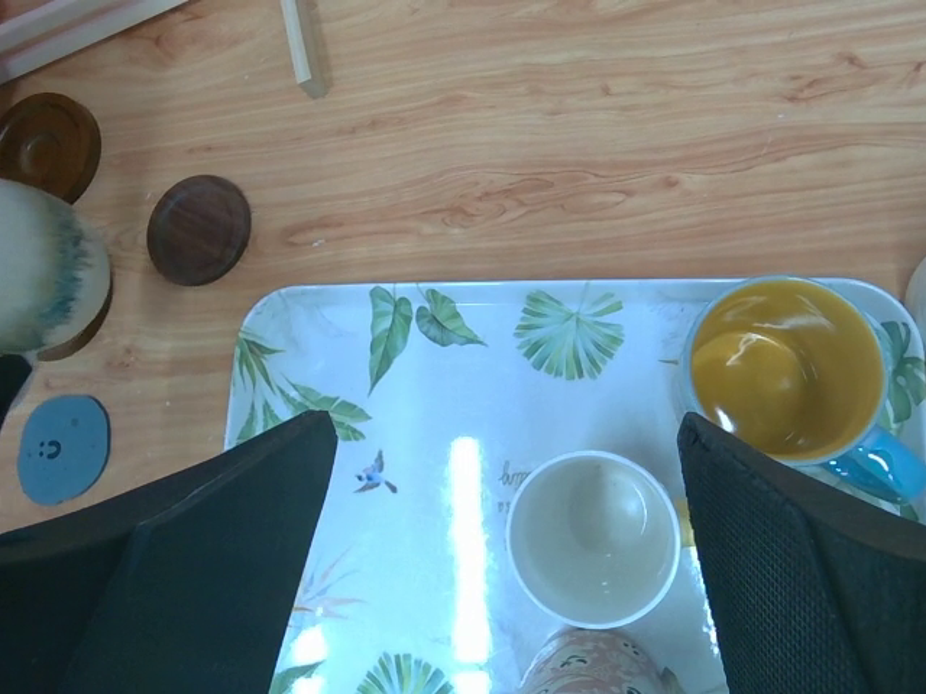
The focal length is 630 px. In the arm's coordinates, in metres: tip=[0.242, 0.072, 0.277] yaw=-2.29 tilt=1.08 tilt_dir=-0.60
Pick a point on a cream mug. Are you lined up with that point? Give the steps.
Cream mug: at (12, 259)
Spot straight below the gripper: (581, 448)
Gap right in the image ~ -0.292 m
Gap up in the image ~ 0.098 m
Image right, in the arm's axes = (cos(yaw), sin(yaw)) = (cos(-2.29), sin(-2.29)) = (-0.659, -0.752)
Image up, in the arm's axes = (-sin(yaw), cos(yaw)) = (0.752, -0.659)
Move = gap right * image right + gap up * image up = -0.292 * (-0.659, -0.752) + 0.098 * (0.752, -0.659) = (0.266, 0.155) m
Target = tip + move = (0.242, 0.072) + (0.266, 0.155) = (0.508, 0.227) m
Distance to move = sqrt(0.266**2 + 0.155**2) = 0.308 m
Lined up (within 0.02 m)? 0.308 >= 0.02, so no
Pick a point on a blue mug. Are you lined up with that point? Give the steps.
Blue mug: at (783, 365)
Spot straight below the gripper: (581, 448)
Gap right in the image ~ 0.110 m
Gap up in the image ~ 0.051 m
Image right, in the arm's axes = (cos(yaw), sin(yaw)) = (cos(-2.29), sin(-2.29)) = (-0.659, -0.752)
Image up, in the arm's axes = (-sin(yaw), cos(yaw)) = (0.752, -0.659)
Move = gap right * image right + gap up * image up = 0.110 * (-0.659, -0.752) + 0.051 * (0.752, -0.659) = (-0.034, -0.116) m
Target = tip + move = (0.242, 0.072) + (-0.034, -0.116) = (0.208, -0.044) m
Distance to move = sqrt((-0.034)**2 + (-0.116)**2) = 0.121 m
Lined up (within 0.02 m)? 0.121 >= 0.02, so no
